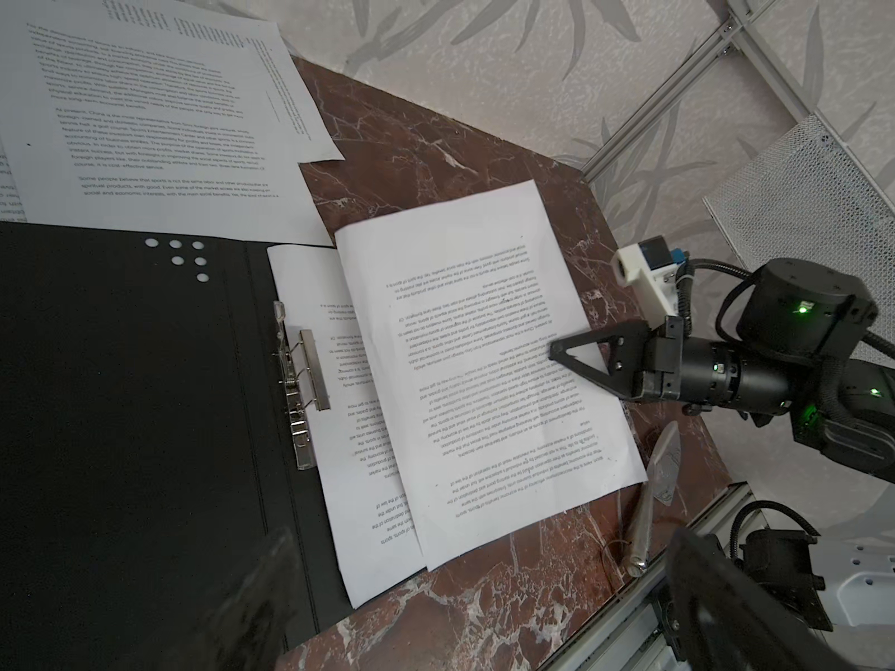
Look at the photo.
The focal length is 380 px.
Holding the gripper still, which way must the black folder be shifted, left or right as the camera sees it, to end up at the gripper? right
Which side of the gripper, from the camera's view, would an incorrect description put the black folder on, left or right? right
